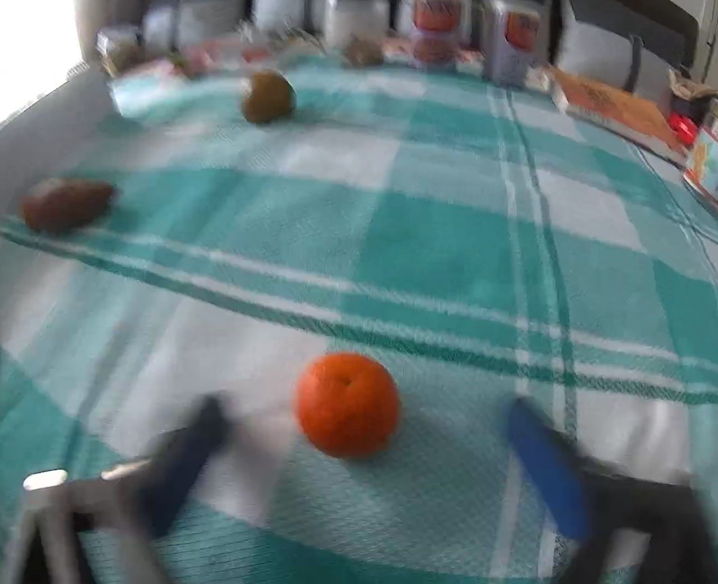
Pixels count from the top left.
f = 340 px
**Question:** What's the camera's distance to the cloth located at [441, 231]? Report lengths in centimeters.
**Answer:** 17.1 cm

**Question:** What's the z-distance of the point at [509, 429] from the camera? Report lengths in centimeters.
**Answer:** 10.3 cm

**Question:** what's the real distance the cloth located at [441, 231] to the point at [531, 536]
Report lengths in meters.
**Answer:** 0.145 m

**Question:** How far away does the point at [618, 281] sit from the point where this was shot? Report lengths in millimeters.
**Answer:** 151 mm

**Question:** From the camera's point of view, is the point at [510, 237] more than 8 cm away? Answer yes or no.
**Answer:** Yes

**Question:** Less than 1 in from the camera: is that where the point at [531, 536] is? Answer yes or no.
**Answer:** No

